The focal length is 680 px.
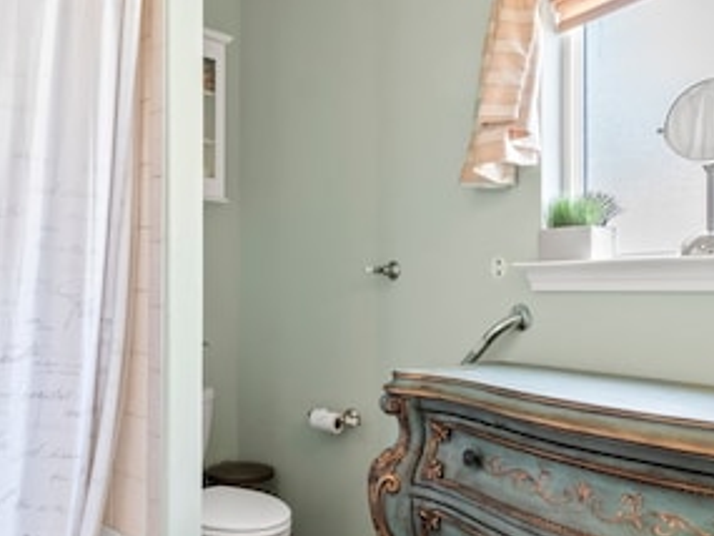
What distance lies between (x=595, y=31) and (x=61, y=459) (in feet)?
5.90

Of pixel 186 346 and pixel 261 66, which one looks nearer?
pixel 186 346

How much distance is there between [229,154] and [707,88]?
1.66 m

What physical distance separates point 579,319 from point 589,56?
29.2 inches

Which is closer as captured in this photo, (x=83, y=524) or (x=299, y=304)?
(x=83, y=524)

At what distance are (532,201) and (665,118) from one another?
1.16ft

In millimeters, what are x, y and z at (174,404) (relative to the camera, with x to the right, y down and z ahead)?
(-430, 317, 1497)

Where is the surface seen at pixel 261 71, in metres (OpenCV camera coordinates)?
(-0.41, -0.79, 2.74)

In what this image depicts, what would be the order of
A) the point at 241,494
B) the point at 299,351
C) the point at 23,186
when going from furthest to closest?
the point at 299,351 → the point at 241,494 → the point at 23,186

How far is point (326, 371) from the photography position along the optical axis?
250 centimetres

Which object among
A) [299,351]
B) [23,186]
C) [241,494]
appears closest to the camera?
[23,186]

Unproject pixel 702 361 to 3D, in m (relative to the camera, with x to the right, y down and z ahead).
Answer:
(0.73, 0.21, 1.66)

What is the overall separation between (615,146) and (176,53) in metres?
1.18

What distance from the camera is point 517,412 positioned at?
1.32m

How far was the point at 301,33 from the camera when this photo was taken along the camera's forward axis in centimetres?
262

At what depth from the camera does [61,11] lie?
143 cm

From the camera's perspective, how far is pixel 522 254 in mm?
2009

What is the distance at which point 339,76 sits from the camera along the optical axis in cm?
251

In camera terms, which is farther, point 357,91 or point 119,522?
point 357,91

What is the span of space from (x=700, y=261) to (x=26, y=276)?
1462mm

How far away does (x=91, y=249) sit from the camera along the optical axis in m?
1.46

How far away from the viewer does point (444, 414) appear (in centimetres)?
148

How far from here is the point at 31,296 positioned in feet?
4.48
